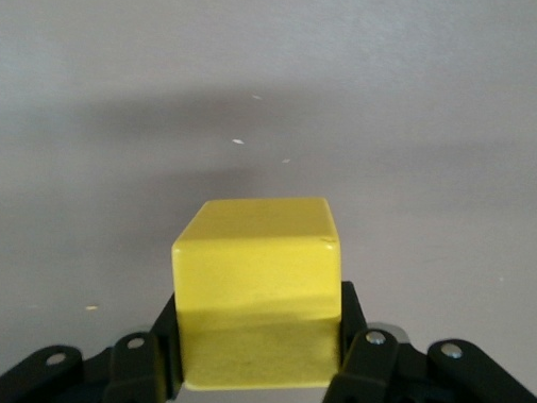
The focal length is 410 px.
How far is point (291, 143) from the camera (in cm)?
28.9
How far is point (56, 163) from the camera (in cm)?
29.2
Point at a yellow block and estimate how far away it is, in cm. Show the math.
Pixel: (255, 262)
Opposite edges: (175, 295), (339, 291)
Apparent size = √((339 - 175)² + (295 - 291)²) = 164 px
Actual size ≈ 4.9 cm
Depth = focal length × actual size / apparent size = 410 × 4.9 / 164 = 12.3 cm
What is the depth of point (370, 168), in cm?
29.3
